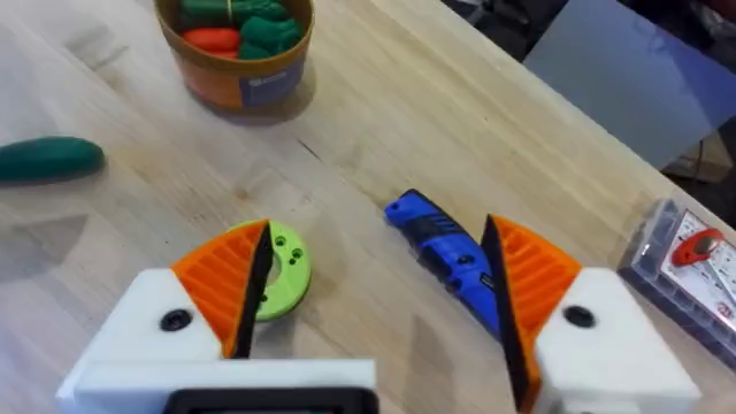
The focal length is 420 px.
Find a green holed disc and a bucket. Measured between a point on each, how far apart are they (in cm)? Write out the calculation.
Green holed disc: pixel (282, 270), depth ≈ 37.1 cm
Bucket: pixel (236, 46), depth ≈ 40.5 cm
Difference across the image ≈ 21.7 cm
Depth difference = 40.5 - 37.1 = 3.4 cm
Straight-line distance = √(difference across the image² + depth difference²) = √(21.7² + 3.4²) = 22.0 cm
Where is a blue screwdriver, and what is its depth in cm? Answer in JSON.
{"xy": [449, 248], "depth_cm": 39.7}
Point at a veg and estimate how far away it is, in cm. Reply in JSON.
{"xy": [46, 160], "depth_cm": 35.5}
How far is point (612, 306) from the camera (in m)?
0.120
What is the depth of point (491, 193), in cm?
48.1
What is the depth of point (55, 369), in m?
0.320
